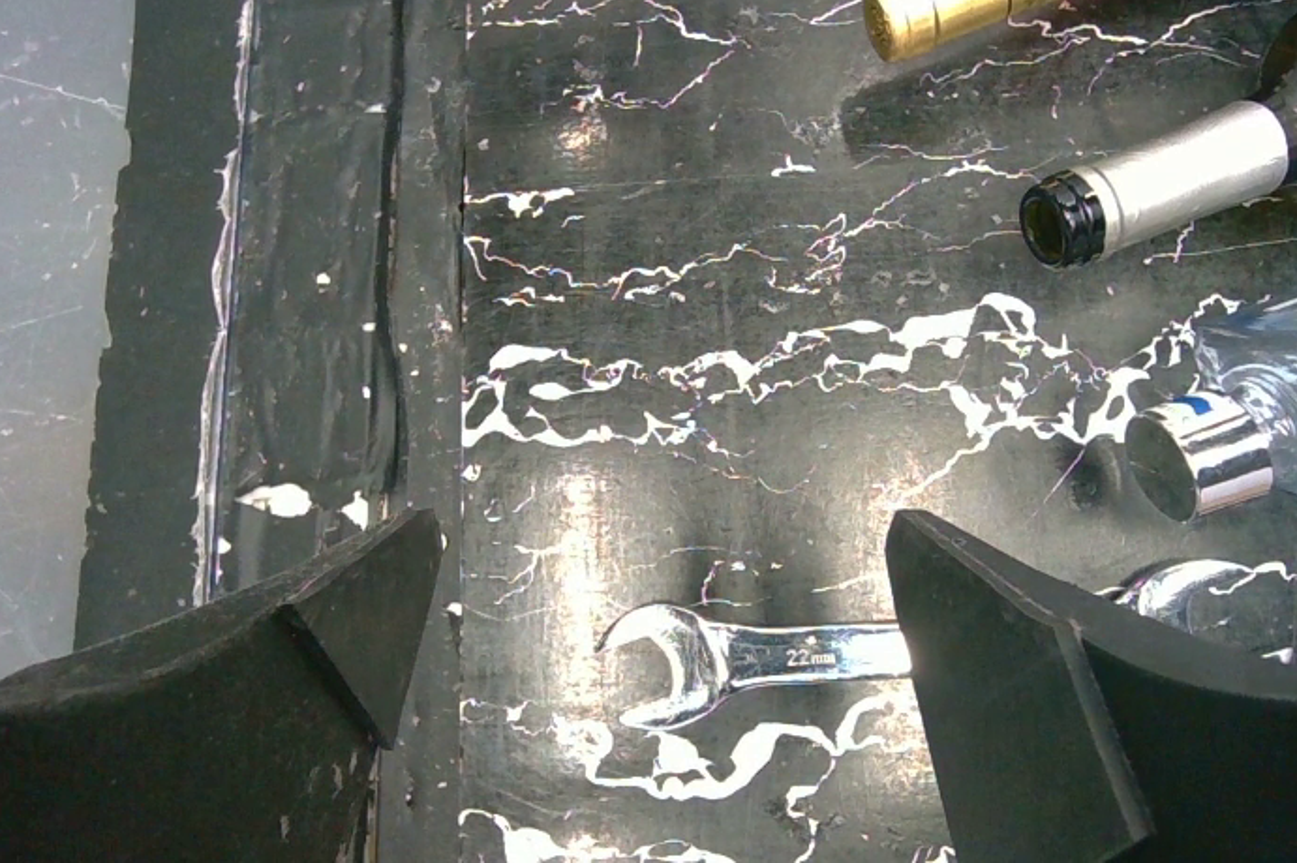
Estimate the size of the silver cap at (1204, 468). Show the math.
Physical size ≈ 3.2 cm
Endpoints: (1181, 398), (1218, 509)
Apparent size = √((1218 - 1181)² + (509 - 398)²) = 117 px
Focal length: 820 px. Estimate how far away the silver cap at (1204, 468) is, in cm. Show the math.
Depth = focal length × physical size / apparent size = 820 × 3.2 / 117 = 22.4 cm
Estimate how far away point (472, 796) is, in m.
0.29
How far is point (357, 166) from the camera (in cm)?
34.2
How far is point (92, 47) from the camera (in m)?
0.36
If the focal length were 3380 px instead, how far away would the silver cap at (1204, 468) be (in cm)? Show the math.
Depth = focal length × physical size / apparent size = 3380 × 3.2 / 117 = 92.4 cm
